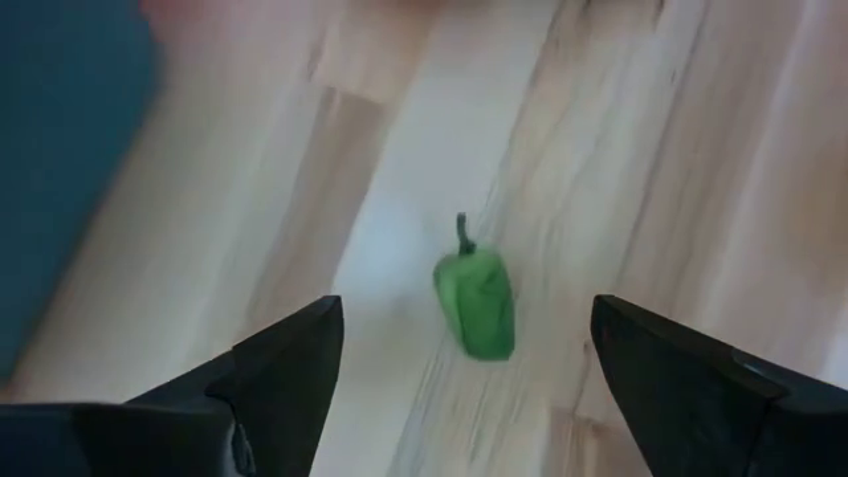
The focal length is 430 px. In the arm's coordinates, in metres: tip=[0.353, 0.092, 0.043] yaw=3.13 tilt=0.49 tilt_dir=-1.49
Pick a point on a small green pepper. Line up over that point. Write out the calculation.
Small green pepper: pixel (476, 298)
Going straight down, the gripper lands at: (464, 314)
Error right in the image ≈ 0.004 m
Error up in the image ≈ 0.005 m
Image right, in the arm's axes = (cos(yaw), sin(yaw)) = (cos(3.13), sin(3.13)) = (-1.000, 0.012)
Image up, in the arm's axes = (-sin(yaw), cos(yaw)) = (-0.012, -1.000)
Move = error right * image right + error up * image up = 0.004 * (-1.000, 0.012) + 0.005 * (-0.012, -1.000) = (-0.004, -0.005) m
New position = tip + move = (0.353, 0.092) + (-0.004, -0.005) = (0.349, 0.087) m
Length of the move = sqrt((-0.004)^2 + (-0.005)^2) = 0.006 m
Lined up before the move (within 0.02 m)? 0.006 < 0.02, so yes
